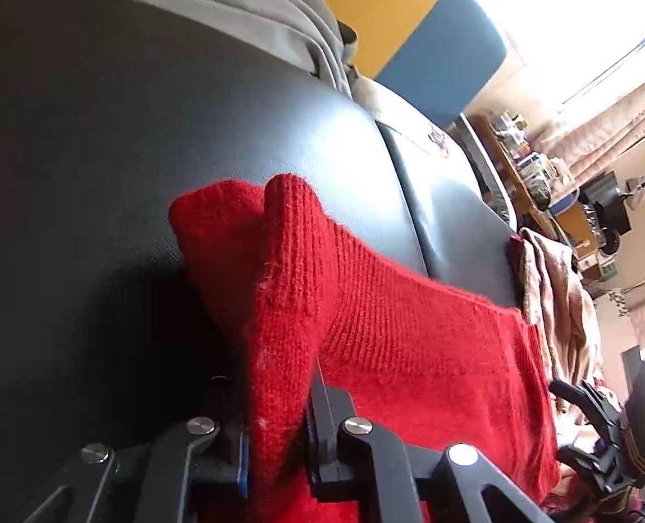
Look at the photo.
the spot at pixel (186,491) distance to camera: 5.9 centimetres.
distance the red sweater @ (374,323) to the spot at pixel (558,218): 242.1 centimetres.
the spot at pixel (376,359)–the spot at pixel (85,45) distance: 31.8 centimetres.
